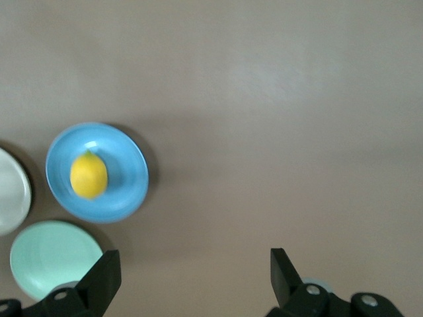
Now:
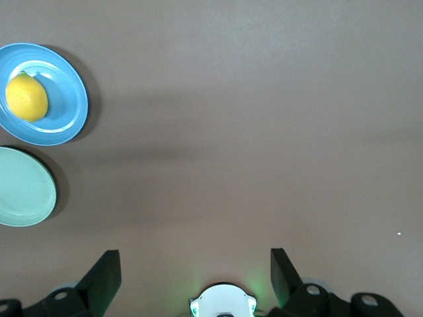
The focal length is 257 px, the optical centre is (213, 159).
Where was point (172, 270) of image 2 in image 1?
out of view
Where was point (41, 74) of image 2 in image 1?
[102, 149]
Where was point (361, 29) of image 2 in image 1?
out of view
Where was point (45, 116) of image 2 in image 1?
[101, 189]
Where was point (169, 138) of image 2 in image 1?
[226, 206]
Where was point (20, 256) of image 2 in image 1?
out of view
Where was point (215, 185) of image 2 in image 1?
hidden
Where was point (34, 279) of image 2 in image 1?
out of view
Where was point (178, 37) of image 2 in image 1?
[238, 109]
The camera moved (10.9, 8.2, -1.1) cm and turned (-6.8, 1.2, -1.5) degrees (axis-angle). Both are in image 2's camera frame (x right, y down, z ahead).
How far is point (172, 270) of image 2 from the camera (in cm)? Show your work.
Match in image 1: out of view, so can't triangulate
Depth by eye ≈ 68.7 cm
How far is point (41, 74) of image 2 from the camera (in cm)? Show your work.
Match in image 1: (102, 149)
Lens distortion: small
Corrected for the turn = (102, 149) rotated by (6.8, -1.2, 1.5) degrees = (95, 115)
Disparity in x = 95 − 41 = 54 px
Pixels from centre = 95 − 213 = -118 px
Depth = (focal length × move right − pixels from centre × move ahead) / disparity = (257 × 10.9 − (-118) × (-1.1)) / 54 = (2801.3 − 129.8) / 54 = 2671.5 / 54 = 49.5 cm
